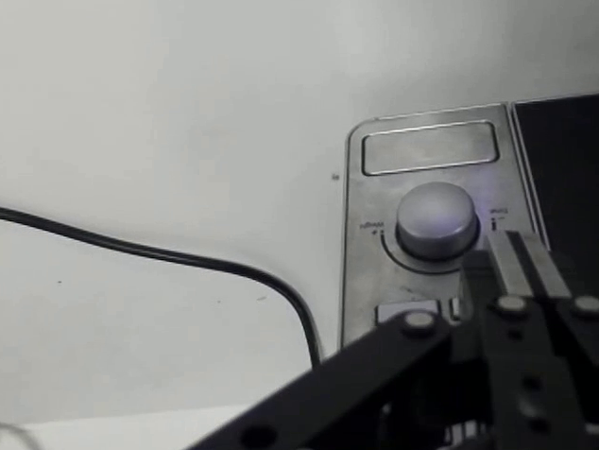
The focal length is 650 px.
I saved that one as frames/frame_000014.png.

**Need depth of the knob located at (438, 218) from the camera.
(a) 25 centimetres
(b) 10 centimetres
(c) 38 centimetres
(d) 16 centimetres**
(a) 25 centimetres

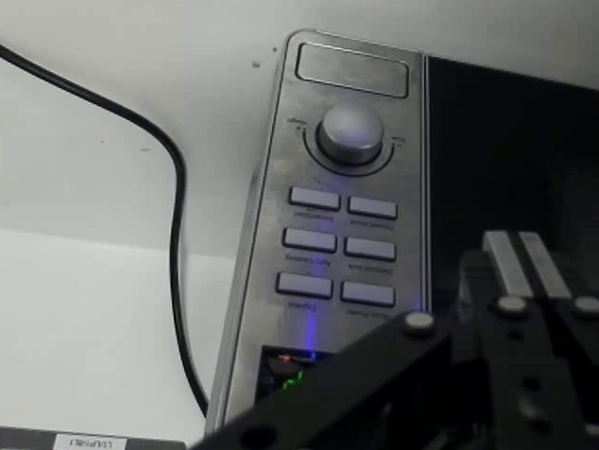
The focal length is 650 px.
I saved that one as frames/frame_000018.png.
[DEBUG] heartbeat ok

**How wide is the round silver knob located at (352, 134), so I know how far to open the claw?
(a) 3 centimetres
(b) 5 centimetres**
(a) 3 centimetres

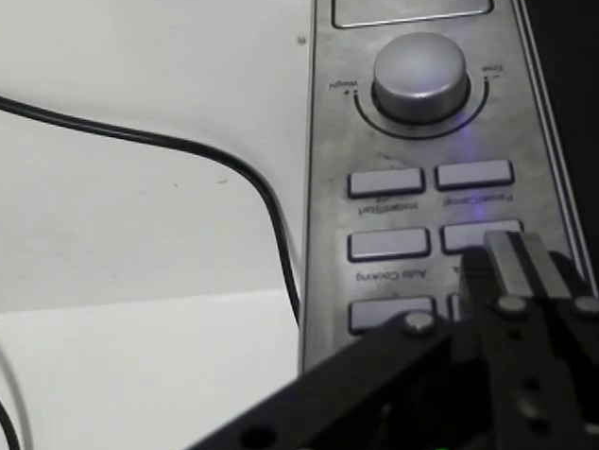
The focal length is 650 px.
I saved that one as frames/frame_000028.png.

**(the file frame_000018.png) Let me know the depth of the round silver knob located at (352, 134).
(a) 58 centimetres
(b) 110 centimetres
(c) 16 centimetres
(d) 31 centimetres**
(d) 31 centimetres

